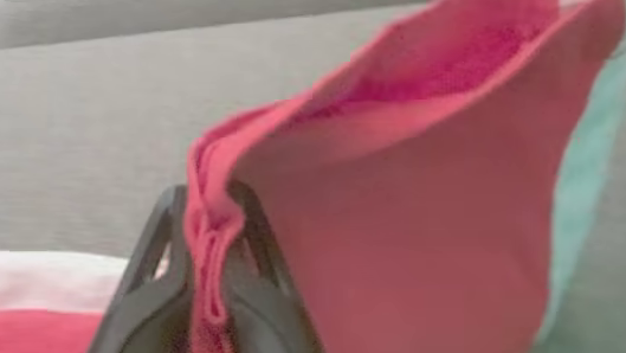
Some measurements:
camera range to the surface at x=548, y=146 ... 5.2 inches
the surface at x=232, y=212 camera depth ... 3.6 inches
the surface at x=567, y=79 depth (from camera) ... 5.1 inches
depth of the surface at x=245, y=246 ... 3.5 inches
